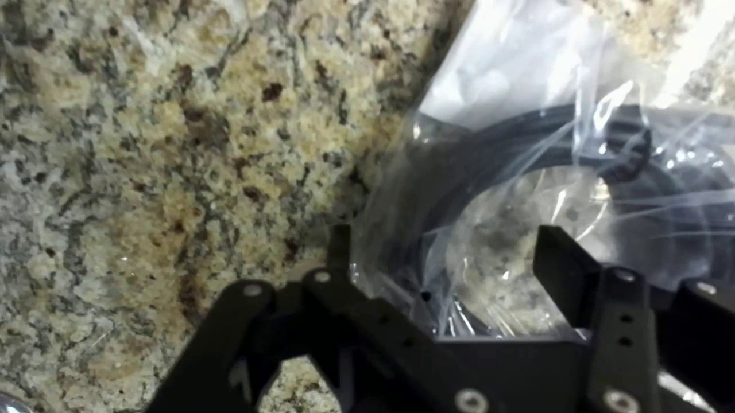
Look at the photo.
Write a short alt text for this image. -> A black robot gripper over a clear plastic bag with a dark coil inside, on a stone countertop.
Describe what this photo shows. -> A black gripper reaches in from the bottom of the view over a speckled stone surface. Near its open jaws is a clear plastic bag holding something black and coiled, like a cable. The bag is shiny and crinkled, and the left side of the surface is mostly bare.
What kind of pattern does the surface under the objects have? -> Tan, brown and black speckles
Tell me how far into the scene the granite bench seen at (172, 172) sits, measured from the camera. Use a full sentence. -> The depth of the granite bench seen at (172, 172) is 16.8 centimeters.
